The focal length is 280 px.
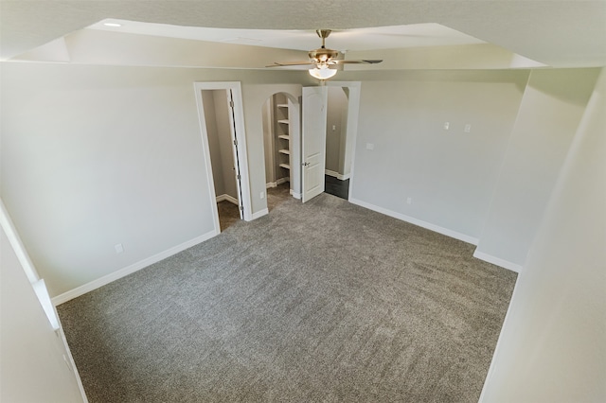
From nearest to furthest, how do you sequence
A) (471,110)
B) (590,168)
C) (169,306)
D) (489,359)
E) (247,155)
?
1. (590,168)
2. (489,359)
3. (169,306)
4. (471,110)
5. (247,155)

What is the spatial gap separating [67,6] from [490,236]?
460cm

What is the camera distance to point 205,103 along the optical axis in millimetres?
5047

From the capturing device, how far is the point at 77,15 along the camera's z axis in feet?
1.99

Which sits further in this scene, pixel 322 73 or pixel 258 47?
pixel 258 47

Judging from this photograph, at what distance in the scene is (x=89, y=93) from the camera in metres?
2.91

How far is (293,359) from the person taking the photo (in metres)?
2.58

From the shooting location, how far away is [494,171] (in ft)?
12.7

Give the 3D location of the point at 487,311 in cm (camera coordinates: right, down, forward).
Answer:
(207, 124, 310)

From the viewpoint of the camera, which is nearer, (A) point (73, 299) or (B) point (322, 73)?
(B) point (322, 73)

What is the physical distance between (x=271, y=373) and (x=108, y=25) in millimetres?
3225

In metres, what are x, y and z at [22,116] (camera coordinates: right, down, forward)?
(-2.64, -0.80, 2.60)

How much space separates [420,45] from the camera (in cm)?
337

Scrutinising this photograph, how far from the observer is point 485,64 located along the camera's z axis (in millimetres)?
3080

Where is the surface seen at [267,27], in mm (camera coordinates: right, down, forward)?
(-120, -586, 933)

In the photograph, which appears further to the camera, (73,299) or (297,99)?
(297,99)

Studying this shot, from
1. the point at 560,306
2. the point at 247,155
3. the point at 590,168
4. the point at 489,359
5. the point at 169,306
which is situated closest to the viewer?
the point at 560,306

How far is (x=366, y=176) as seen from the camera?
531 centimetres

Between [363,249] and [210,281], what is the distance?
2234 millimetres

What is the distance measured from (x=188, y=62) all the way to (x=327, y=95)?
11.5 feet

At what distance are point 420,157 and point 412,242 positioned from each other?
1.39 meters

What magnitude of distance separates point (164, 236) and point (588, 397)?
14.0ft

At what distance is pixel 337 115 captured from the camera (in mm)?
6605
